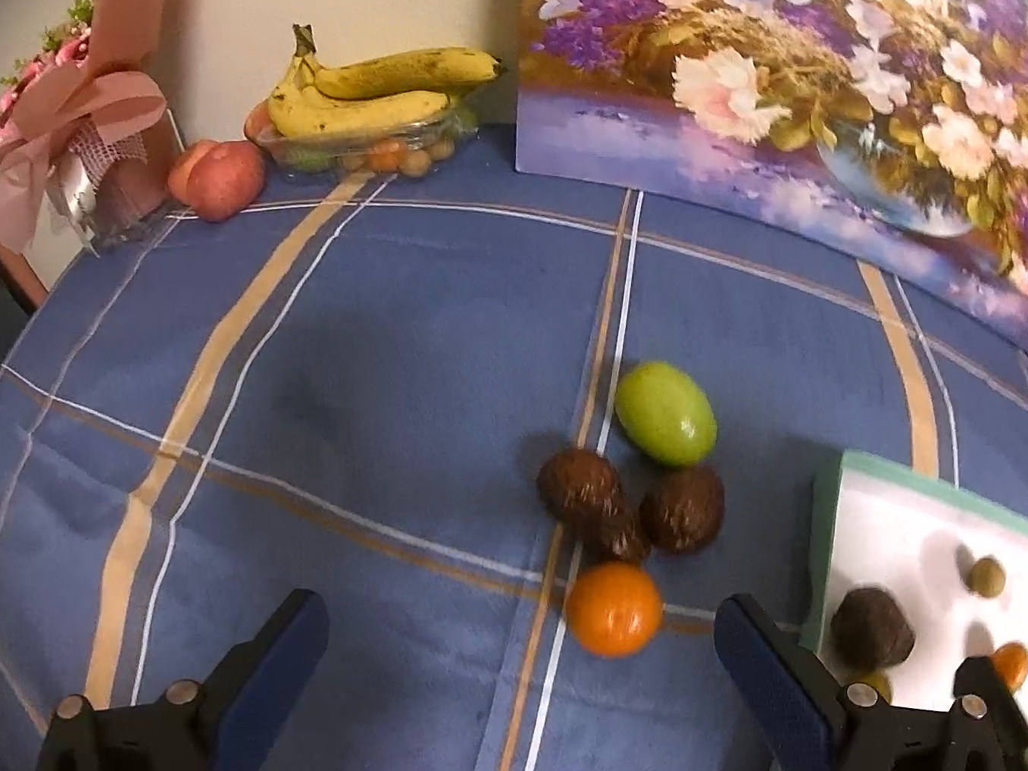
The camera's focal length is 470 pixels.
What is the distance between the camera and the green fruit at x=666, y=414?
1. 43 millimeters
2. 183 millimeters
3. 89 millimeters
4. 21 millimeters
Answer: 2
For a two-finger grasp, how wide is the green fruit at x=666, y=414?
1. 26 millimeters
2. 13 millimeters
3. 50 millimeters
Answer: 3
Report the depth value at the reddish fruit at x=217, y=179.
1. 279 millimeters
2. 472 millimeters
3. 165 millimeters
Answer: 1
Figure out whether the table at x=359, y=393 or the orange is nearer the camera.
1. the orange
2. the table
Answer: 1
